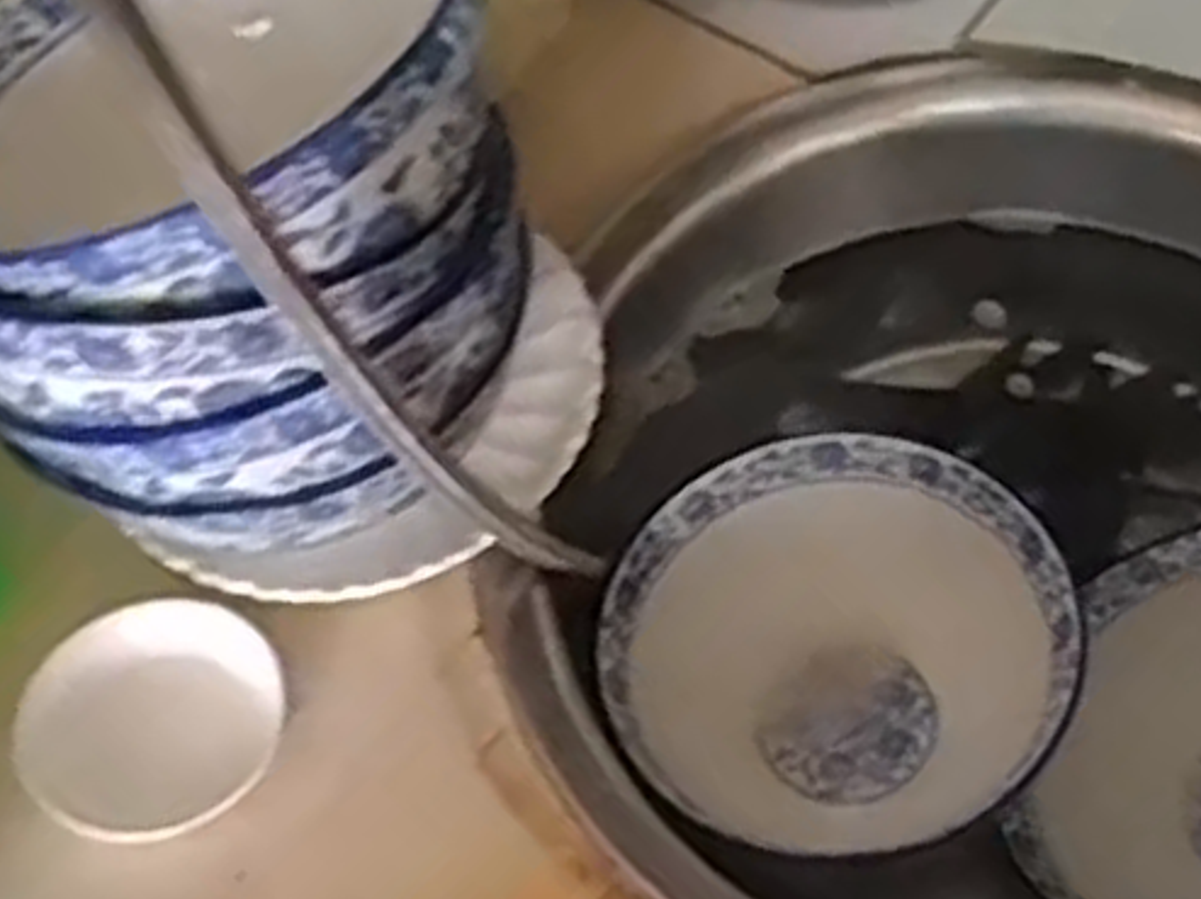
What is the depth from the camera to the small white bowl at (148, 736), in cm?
61.6
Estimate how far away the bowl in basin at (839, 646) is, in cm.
74.0
